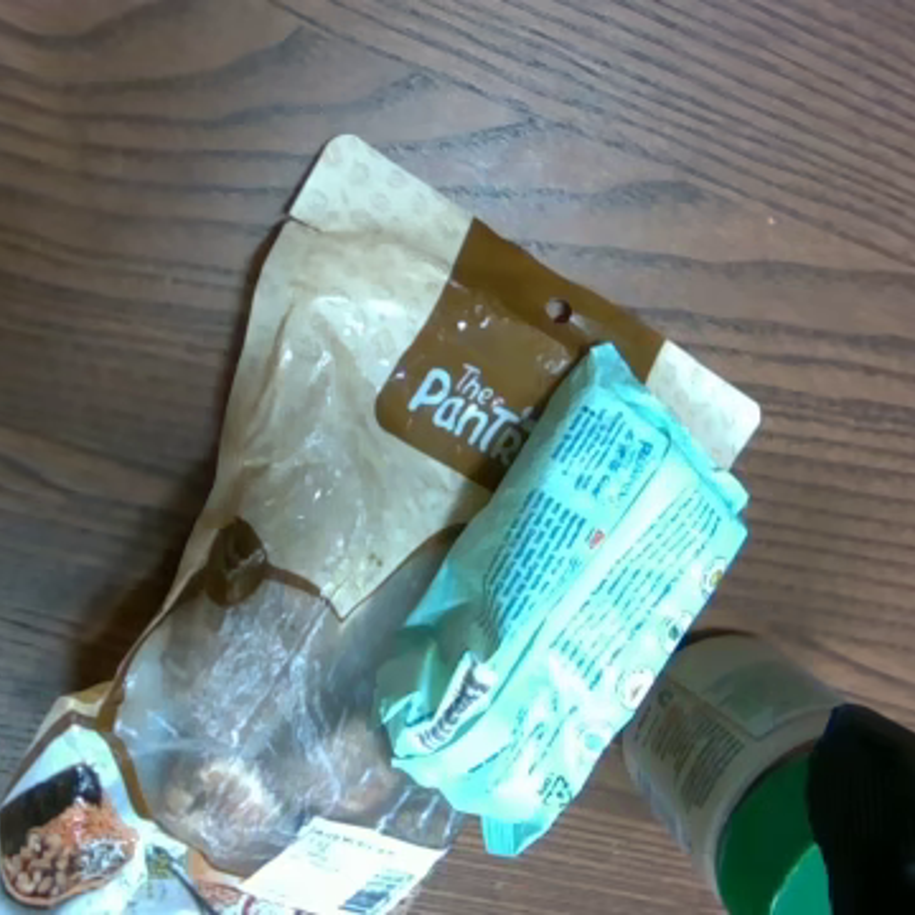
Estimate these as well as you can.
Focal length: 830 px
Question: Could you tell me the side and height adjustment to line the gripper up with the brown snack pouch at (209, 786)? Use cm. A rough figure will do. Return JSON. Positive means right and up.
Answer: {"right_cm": -4, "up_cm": -11}

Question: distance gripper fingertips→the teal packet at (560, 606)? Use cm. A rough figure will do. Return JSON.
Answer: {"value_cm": 13}

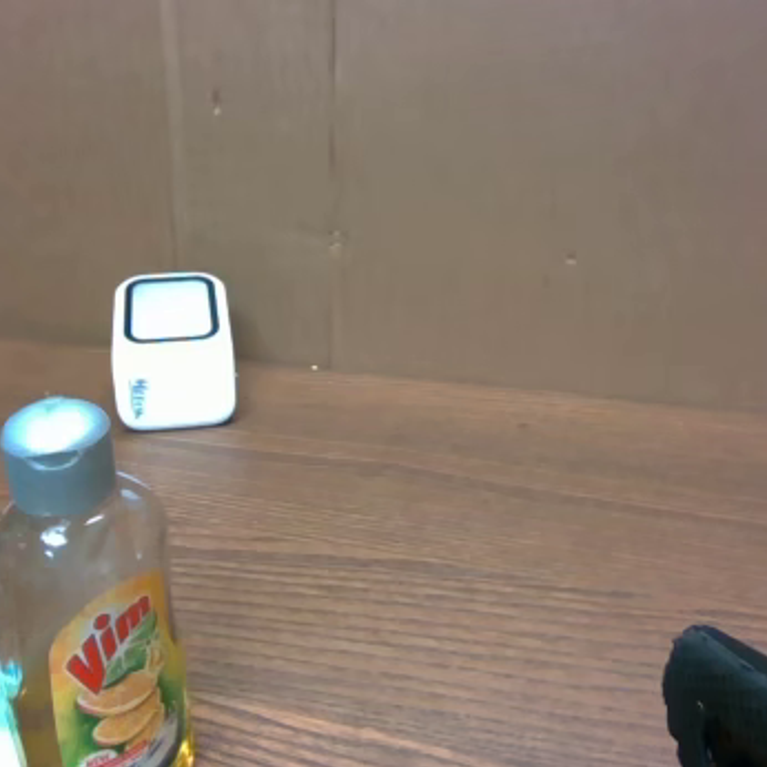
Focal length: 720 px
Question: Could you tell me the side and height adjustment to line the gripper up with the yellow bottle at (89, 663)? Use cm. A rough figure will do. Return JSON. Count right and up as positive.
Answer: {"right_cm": -7, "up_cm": -10}

